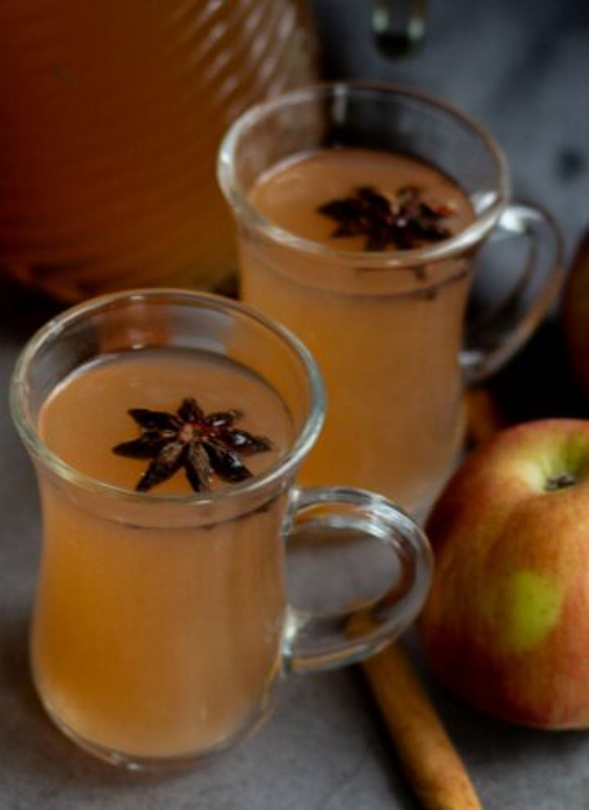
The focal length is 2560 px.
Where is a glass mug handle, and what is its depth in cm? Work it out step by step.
Pixel: (367, 614)
Endpoints: (336, 666), (375, 495)
Apparent span = √((375 - 336)² + (666 - 495)²) = 175 px
True span ≈ 4.2 cm
Distance from the camera = focal length · true span / apparent span = 2560 · 4.2 / 175 = 61.4 cm
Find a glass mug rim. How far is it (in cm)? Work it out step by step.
Pixel: (190, 301)
Endpoints: (10, 383), (324, 409)
Apparent span = √((324 - 10)² + (409 - 383)²) = 315 px
True span ≈ 6.9 cm
Distance from the camera = focal length · true span / apparent span = 2560 · 6.9 / 315 = 56.1 cm
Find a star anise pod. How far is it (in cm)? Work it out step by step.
Pixel: (190, 445)
Endpoints: (113, 447), (269, 449)
Apparent span = √((269 - 113)² + (449 - 447)²) = 156 px
True span ≈ 3.4 cm
Distance from the camera = focal length · true span / apparent span = 2560 · 3.4 / 156 = 55.8 cm
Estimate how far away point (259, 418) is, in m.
0.581
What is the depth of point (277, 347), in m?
0.584
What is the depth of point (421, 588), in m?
0.601
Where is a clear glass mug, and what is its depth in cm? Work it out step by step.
Pixel: (192, 562)
Endpoints: (179, 290), (202, 755)
Apparent span = √((202 - 179)² + (755 - 290)²) = 466 px
True span ≈ 10.6 cm
Distance from the camera = focal length · true span / apparent span = 2560 · 10.6 / 466 = 58.2 cm
